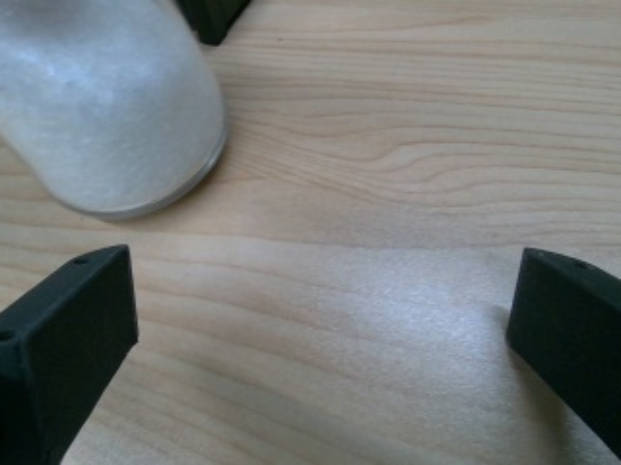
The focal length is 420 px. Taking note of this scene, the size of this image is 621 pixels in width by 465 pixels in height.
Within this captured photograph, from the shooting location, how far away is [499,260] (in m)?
0.137

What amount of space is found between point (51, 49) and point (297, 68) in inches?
4.32

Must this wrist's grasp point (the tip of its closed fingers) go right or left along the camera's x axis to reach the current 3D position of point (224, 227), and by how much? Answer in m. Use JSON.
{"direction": "left", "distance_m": 0.034}

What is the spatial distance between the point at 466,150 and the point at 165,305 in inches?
4.85

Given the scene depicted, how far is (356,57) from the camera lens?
7.72 inches

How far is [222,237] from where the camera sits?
6.04 inches

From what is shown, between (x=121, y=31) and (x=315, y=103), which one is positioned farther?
(x=315, y=103)

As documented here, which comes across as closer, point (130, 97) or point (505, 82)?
point (130, 97)

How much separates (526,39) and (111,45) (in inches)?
6.72

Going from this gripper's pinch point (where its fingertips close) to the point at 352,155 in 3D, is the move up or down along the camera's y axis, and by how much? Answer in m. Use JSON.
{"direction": "up", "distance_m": 0.036}

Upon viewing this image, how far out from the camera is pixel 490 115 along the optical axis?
0.556ft

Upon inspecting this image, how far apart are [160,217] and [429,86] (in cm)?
12.4

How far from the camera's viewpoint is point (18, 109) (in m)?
0.120

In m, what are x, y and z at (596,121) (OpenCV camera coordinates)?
(0.106, -0.041, 0.162)

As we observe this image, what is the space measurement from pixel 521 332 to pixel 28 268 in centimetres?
16.6

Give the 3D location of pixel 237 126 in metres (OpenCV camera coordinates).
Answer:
(-0.032, -0.046, 0.181)

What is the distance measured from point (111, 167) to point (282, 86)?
0.088 meters

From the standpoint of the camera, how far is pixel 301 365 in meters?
0.126

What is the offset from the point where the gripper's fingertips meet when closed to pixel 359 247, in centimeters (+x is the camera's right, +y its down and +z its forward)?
(1.5, -0.1, 3.3)

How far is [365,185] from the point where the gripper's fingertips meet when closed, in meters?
0.055

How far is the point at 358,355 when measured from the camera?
0.126 meters

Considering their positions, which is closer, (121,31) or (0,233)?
(121,31)

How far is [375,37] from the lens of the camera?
0.662 ft

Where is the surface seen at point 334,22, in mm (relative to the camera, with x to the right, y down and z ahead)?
(12, -105, 211)

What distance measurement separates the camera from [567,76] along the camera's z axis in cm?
17.6
